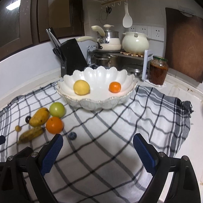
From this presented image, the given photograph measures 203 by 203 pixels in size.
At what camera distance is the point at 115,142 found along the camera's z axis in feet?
0.674

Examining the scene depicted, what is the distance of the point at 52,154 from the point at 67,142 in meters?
0.144

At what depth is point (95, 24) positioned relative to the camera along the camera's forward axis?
56.6 centimetres

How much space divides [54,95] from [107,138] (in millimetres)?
303

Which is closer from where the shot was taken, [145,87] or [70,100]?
[70,100]

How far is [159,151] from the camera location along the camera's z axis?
0.555 ft

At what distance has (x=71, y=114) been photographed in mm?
284

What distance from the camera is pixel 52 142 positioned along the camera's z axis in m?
0.082

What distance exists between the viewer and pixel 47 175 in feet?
0.429

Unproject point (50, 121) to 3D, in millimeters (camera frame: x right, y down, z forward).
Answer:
(-128, 48, 215)

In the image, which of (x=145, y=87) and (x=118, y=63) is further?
(x=118, y=63)

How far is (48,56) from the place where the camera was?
1.575ft

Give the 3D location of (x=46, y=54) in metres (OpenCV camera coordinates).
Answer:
(-0.329, -0.291, 0.464)

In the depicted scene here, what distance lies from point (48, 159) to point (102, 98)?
282 millimetres

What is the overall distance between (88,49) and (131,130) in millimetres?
578

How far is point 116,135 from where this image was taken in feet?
0.726

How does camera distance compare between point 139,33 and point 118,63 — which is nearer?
point 139,33

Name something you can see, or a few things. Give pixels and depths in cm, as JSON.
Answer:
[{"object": "small orange", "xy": [115, 87], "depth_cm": 34.6}, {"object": "white scalloped bowl", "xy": [121, 98], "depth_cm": 24.8}, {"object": "lemon", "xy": [81, 87], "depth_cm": 33.0}]
